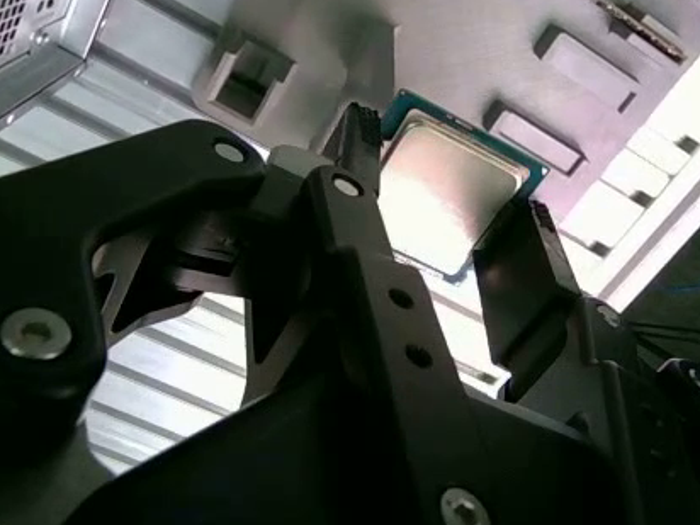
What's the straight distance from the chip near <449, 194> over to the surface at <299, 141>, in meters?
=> ~0.237 m
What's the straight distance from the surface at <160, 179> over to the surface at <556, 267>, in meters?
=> ~0.076 m
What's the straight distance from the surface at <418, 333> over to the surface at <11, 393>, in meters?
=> ~0.044 m
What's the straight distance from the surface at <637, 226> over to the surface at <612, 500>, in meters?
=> ~0.353 m
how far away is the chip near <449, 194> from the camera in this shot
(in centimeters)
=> ~14.6 cm
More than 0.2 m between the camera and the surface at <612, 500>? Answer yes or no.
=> No
